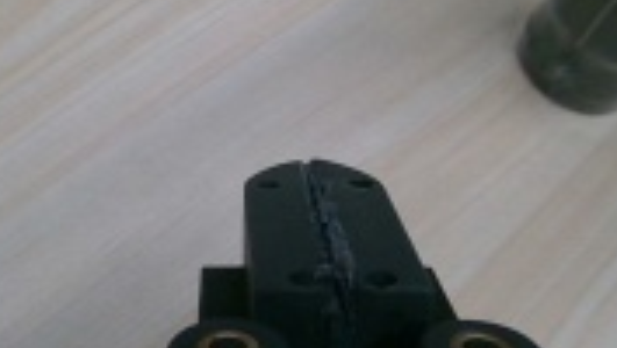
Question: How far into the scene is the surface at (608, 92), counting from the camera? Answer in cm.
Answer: Roughly 21.5 centimeters from the viewpoint.

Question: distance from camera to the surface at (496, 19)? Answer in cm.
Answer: 23.3 centimeters from the camera.

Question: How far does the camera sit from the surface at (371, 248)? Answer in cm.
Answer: Around 9.1 centimeters.

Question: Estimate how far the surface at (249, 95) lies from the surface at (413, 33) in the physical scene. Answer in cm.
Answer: It comes to 5.5 centimeters.

